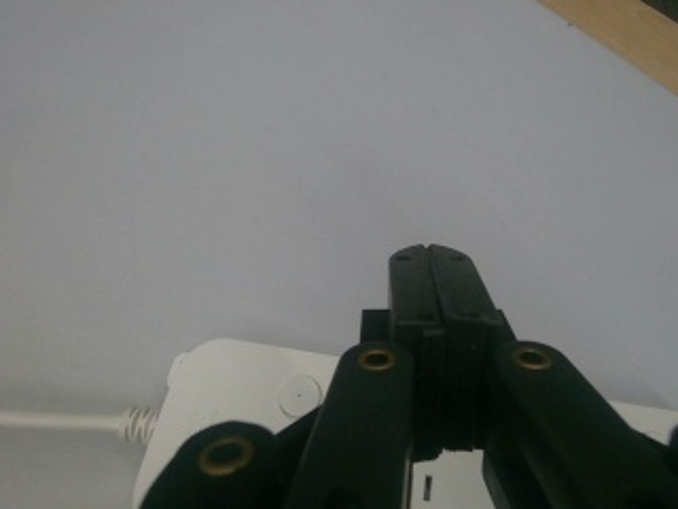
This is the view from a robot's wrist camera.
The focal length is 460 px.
Query: From the camera's point of view, which is nearer: the power strip at <236, 395> or pixel <585, 113>?
Result: The power strip at <236, 395>
Query: From the camera's point of view, which is nearer: pixel <543, 32> or pixel <210, 217>?
Result: Pixel <210, 217>
Query: What's the distance from my viewpoint to pixel <189, 227>, in inches?
Result: ~9 inches
Query: Check whether the distance from the camera to pixel <162, 266> is below 6 inches. Yes or no?
Result: No
Query: Is the gap between the camera and pixel <564, 136> smaller than 24 inches? Yes or no?
Result: Yes
Query: What depth does the camera see pixel <382, 168> at, in inches?
Result: ~10 inches
